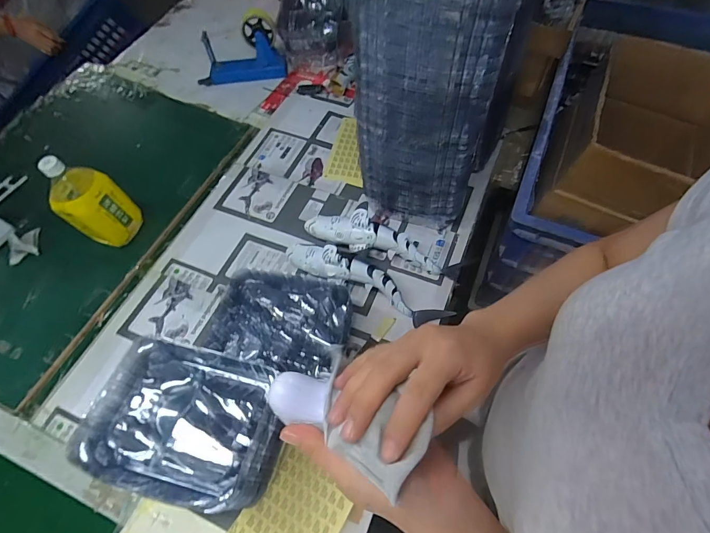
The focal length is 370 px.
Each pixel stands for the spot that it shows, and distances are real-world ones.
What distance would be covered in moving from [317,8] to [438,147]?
68.8cm

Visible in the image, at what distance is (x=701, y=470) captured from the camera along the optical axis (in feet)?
0.496

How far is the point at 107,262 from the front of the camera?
79.2 centimetres

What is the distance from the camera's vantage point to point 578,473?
0.195 meters

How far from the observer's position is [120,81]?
105.6 cm

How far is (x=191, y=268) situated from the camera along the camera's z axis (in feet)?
2.522

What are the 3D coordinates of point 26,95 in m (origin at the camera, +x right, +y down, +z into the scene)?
(-1.008, -0.527, 1.223)

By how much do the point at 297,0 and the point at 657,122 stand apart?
899 millimetres

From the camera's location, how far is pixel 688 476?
154 mm

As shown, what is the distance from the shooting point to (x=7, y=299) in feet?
2.468

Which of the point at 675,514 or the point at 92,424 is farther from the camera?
the point at 92,424

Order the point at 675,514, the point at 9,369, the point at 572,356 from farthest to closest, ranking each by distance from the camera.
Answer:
1. the point at 9,369
2. the point at 572,356
3. the point at 675,514

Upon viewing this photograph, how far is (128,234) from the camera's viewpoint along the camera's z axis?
0.787 m

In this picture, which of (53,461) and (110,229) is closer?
(53,461)

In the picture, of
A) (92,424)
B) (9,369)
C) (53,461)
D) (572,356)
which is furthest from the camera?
(9,369)

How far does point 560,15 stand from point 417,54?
49.9cm

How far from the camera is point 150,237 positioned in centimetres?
82.6

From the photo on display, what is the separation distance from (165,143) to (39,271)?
0.389m

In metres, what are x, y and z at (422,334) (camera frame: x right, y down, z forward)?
(0.051, 0.051, 0.276)

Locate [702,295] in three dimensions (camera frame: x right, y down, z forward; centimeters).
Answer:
(18.6, 1.5, 18.9)

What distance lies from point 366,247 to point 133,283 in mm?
461

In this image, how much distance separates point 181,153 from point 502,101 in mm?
737

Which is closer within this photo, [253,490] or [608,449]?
[608,449]
